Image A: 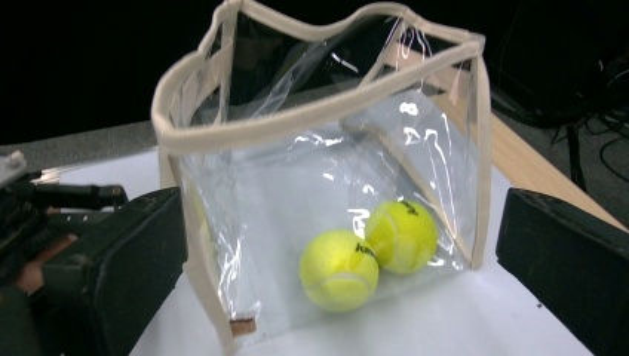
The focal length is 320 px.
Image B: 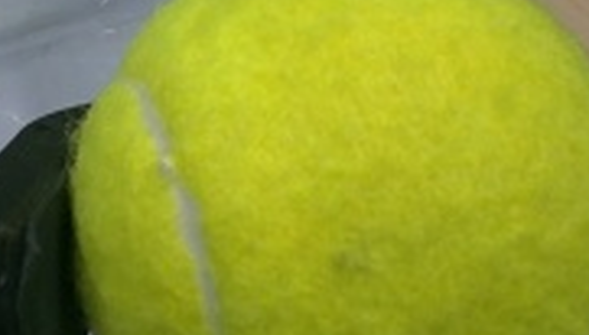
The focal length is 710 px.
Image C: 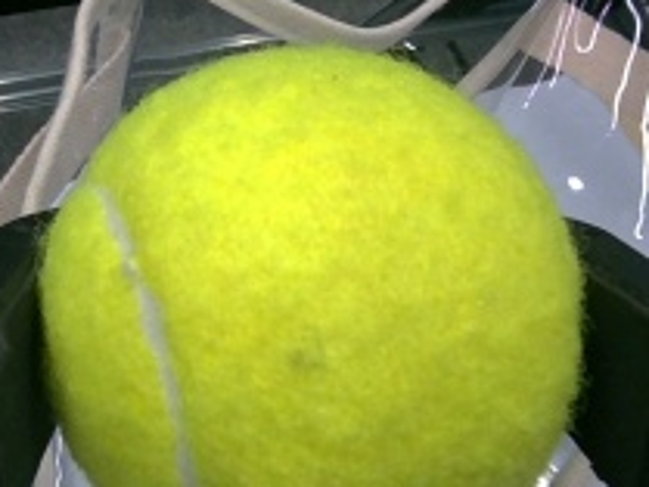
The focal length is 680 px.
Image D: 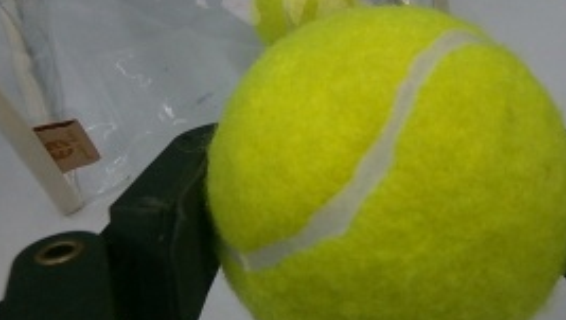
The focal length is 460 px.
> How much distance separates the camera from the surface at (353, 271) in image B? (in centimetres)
6.1
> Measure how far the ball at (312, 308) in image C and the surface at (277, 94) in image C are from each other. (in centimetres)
2.4
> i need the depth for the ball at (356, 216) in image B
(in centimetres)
6.1
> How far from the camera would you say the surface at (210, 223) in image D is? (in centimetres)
8.5
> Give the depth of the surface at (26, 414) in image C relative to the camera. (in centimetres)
7.4
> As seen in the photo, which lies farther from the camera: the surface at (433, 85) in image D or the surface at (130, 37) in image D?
surface at (130, 37) in image D
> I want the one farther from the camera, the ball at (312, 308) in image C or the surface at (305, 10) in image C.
surface at (305, 10) in image C
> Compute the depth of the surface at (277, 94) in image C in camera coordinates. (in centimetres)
7.1
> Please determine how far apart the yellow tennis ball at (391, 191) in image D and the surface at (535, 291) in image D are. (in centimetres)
2.9
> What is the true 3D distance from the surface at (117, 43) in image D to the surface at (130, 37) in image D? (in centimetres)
0.9
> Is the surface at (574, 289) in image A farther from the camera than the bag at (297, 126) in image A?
No
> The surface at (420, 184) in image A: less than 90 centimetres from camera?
Yes
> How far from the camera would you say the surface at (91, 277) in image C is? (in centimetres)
6.8
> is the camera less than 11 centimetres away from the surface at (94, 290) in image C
Yes
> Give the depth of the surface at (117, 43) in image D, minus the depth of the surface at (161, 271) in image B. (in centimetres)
25.7
